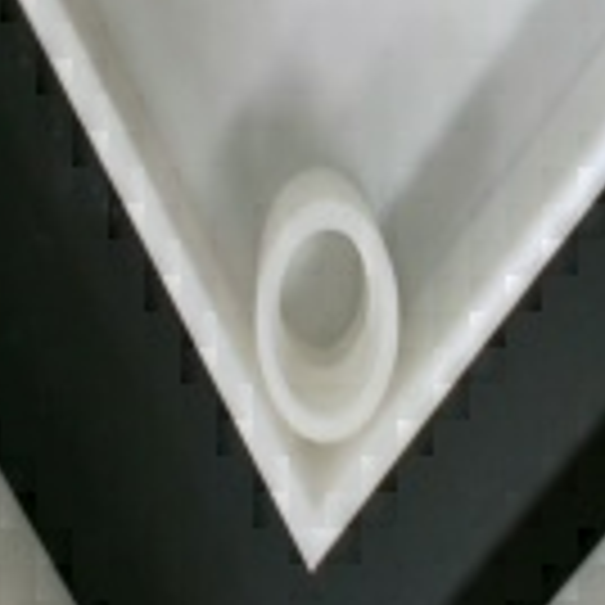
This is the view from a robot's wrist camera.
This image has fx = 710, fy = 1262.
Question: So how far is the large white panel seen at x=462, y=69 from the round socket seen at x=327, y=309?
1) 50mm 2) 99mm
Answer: 1) 50mm

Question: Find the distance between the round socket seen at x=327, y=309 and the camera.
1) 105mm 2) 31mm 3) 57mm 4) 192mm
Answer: 4) 192mm

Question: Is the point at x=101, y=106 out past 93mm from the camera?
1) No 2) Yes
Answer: 2) Yes

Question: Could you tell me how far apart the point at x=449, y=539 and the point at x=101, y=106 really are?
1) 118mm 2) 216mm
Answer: 1) 118mm

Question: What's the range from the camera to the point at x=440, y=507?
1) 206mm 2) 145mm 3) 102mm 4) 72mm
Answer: 1) 206mm

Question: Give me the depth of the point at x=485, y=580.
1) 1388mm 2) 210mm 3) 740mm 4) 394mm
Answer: 2) 210mm

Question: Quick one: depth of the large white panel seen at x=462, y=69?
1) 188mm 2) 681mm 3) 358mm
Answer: 1) 188mm

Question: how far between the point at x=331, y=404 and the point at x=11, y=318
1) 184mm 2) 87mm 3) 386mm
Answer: 2) 87mm

